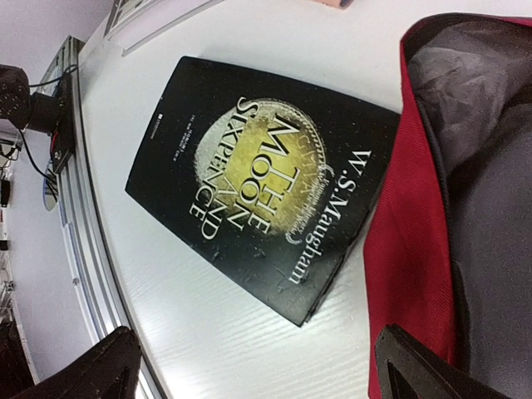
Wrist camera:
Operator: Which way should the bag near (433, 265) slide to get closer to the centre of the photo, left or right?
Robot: Left
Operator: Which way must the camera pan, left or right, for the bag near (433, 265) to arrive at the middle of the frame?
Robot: Right
